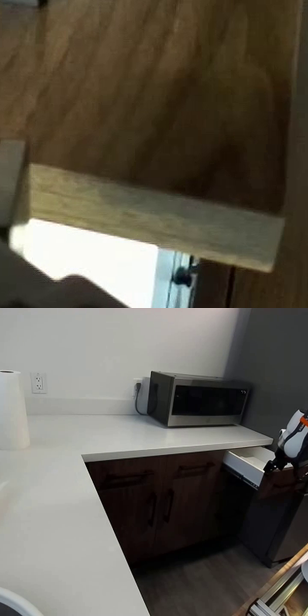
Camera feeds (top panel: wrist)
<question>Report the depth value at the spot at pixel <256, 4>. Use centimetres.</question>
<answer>around 24.3 centimetres</answer>
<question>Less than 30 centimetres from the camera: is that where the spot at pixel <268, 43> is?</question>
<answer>yep</answer>
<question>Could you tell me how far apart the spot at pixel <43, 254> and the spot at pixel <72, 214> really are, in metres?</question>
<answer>around 0.045 metres</answer>
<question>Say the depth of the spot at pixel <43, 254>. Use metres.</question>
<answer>around 0.222 metres</answer>
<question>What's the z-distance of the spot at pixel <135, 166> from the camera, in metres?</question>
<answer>around 0.180 metres</answer>
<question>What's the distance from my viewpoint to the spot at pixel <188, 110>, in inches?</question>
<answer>around 7.8 inches</answer>
